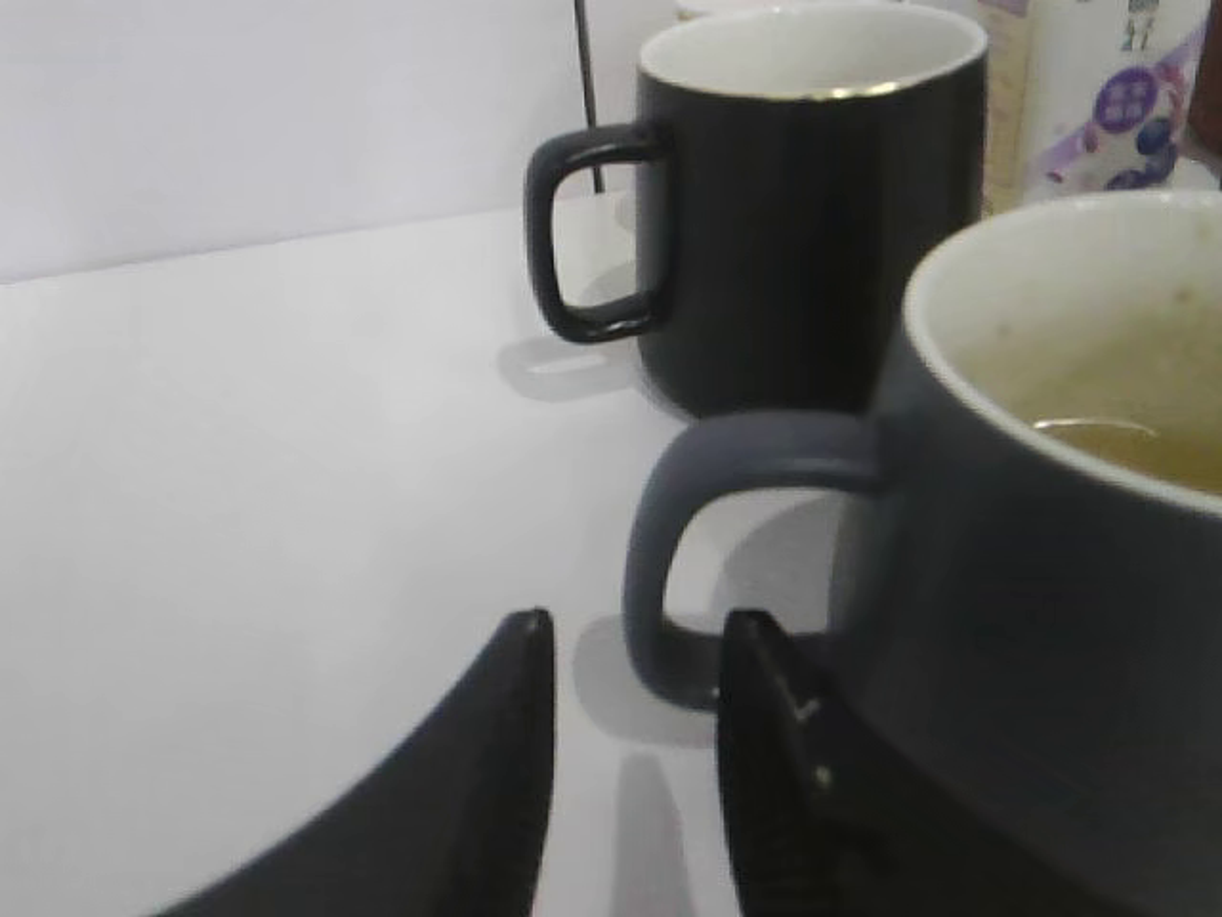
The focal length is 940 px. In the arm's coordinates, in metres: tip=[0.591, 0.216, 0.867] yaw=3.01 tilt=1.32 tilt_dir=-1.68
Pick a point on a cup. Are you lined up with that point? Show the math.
Cup: pixel (804, 142)
Spot straight below the gripper: (644, 892)
Gap right in the image ~ 0.039 m
Gap up in the image ~ 0.118 m
Image right, in the arm's axes = (cos(yaw), sin(yaw)) = (cos(3.01), sin(3.01)) = (-0.991, 0.131)
Image up, in the arm's axes = (-sin(yaw), cos(yaw)) = (-0.131, -0.991)
Move = gap right * image right + gap up * image up = 0.039 * (-0.991, 0.131) + 0.118 * (-0.131, -0.991) = (-0.054, -0.112) m
Goal = tip + move = (0.591, 0.216) + (-0.054, -0.112) = (0.537, 0.104) m
Distance to move = sqrt((-0.054)**2 + (-0.112)**2) = 0.124 m
Lined up (within 0.02 m)? 0.124 >= 0.02, so no
